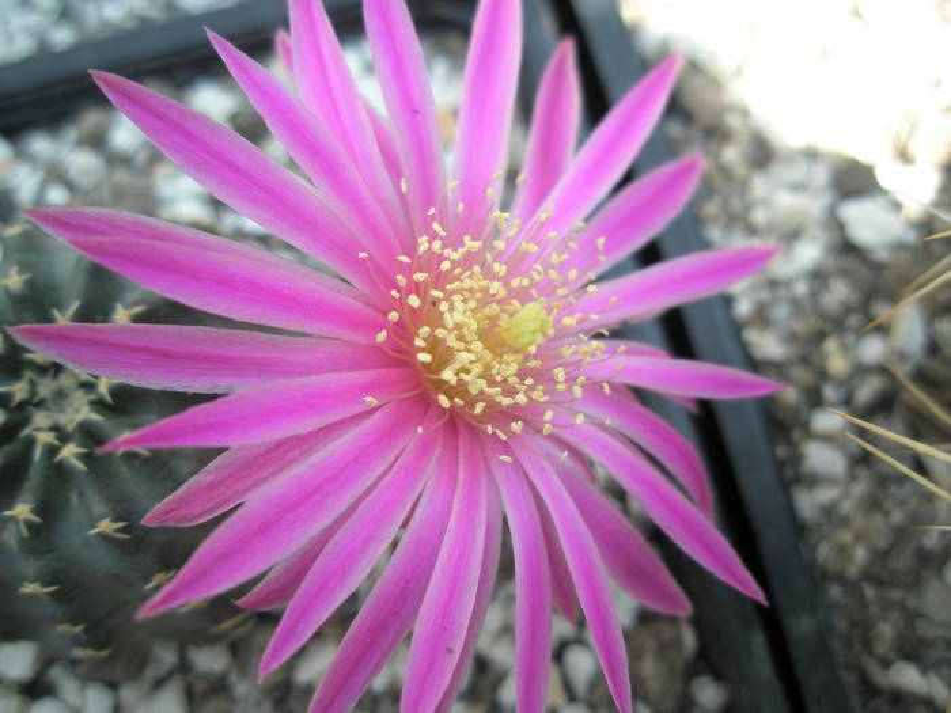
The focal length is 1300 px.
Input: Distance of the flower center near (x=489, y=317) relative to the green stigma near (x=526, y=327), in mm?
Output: 5 millimeters
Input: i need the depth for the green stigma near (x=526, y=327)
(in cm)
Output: 10.0 centimeters
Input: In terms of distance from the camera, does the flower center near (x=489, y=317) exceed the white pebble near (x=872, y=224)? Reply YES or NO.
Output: NO
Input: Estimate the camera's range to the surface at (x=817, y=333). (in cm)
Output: 13.9 centimeters
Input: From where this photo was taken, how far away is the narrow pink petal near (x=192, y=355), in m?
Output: 0.085 meters
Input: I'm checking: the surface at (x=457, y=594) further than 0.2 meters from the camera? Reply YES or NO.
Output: NO
